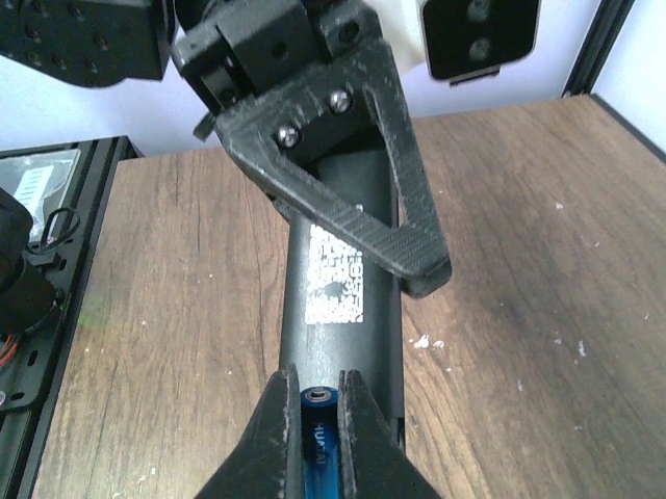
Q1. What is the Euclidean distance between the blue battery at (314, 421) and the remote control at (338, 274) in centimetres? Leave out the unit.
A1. 4.8

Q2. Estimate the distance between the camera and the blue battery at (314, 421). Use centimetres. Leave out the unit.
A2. 9.5

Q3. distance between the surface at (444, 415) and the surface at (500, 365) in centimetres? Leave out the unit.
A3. 6.9

